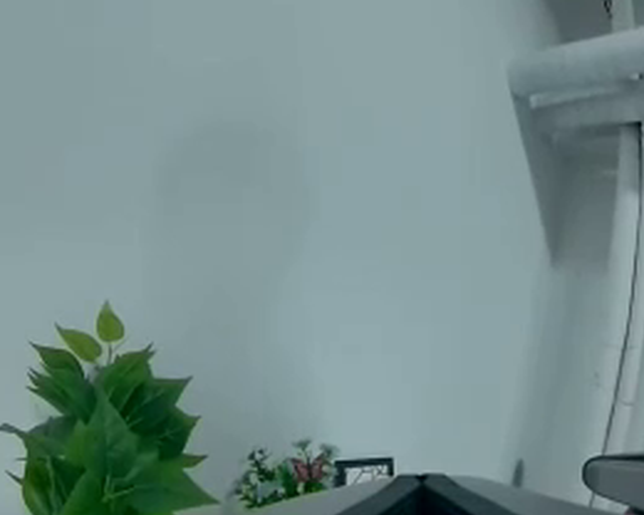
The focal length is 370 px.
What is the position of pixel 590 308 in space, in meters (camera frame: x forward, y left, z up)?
(1.113, -0.959, -0.169)

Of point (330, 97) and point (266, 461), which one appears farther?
point (330, 97)

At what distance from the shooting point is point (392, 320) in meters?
0.758

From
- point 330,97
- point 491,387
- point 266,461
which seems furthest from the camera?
point 491,387

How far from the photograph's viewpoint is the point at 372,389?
72.3 cm

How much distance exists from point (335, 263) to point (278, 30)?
414 millimetres

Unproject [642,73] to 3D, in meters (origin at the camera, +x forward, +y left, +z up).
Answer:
(0.771, -0.864, 0.566)

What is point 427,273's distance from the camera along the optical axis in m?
0.819

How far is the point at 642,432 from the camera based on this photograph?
2.275ft

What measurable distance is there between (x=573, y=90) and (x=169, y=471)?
4.417 feet

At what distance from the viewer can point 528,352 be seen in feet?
3.688

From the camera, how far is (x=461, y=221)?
0.900m

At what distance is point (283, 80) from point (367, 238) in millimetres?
320

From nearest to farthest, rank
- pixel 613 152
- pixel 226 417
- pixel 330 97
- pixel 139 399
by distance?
pixel 139 399 → pixel 226 417 → pixel 330 97 → pixel 613 152

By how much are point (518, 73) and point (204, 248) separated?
108.4cm

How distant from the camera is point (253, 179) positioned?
593 mm

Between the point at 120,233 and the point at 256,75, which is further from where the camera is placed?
the point at 256,75

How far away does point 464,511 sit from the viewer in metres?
0.073

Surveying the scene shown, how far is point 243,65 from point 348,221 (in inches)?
12.40

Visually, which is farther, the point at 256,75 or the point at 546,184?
the point at 546,184

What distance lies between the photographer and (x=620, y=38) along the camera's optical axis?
0.765 metres

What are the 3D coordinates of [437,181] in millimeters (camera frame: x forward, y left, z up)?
(843, -262, 182)

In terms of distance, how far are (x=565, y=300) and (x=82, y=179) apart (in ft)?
4.696
